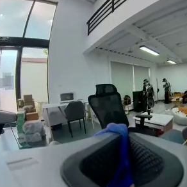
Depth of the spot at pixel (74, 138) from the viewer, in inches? 84.9
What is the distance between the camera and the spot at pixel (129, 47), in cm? 331.8
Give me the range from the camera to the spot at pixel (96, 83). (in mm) 3704
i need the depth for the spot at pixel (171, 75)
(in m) 4.209
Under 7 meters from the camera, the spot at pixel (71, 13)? Yep.
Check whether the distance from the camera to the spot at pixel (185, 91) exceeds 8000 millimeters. Nope.
